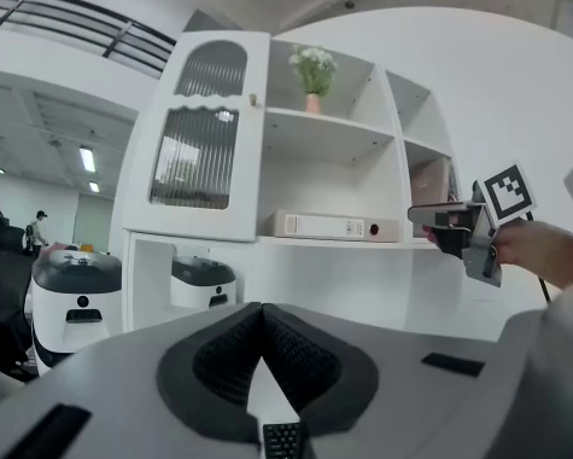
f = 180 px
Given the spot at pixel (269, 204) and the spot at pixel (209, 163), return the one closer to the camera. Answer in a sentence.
Of the spot at pixel (269, 204) and the spot at pixel (209, 163), the lower depth value goes to the spot at pixel (209, 163).
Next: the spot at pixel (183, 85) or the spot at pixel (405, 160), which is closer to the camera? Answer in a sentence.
The nearer to the camera, of the spot at pixel (183, 85) and the spot at pixel (405, 160), is the spot at pixel (183, 85).
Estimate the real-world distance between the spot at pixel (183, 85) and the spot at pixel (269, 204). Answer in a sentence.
The actual distance between the spot at pixel (183, 85) and the spot at pixel (269, 204) is close to 44.8 centimetres.
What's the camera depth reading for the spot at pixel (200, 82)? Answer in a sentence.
The spot at pixel (200, 82) lies at roughly 34.9 centimetres from the camera.
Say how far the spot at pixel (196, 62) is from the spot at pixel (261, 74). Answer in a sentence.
distance from the spot at pixel (196, 62) to the spot at pixel (261, 74) is roughly 19.7 centimetres
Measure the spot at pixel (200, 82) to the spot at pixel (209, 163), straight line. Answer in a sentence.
The estimated distance from the spot at pixel (209, 163) to the spot at pixel (200, 82) is 24.2 centimetres.
